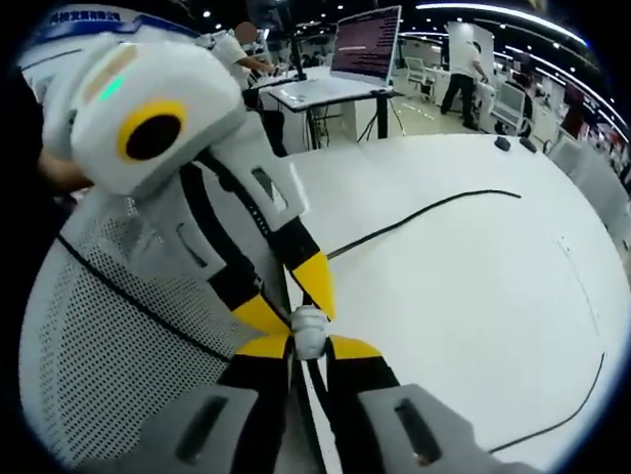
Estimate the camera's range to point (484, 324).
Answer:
0.199m, roughly.
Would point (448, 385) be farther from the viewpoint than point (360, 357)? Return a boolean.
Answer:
True
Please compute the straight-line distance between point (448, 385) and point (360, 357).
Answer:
Close to 0.192m.
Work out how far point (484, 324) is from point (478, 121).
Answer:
Looks like 3.689m.
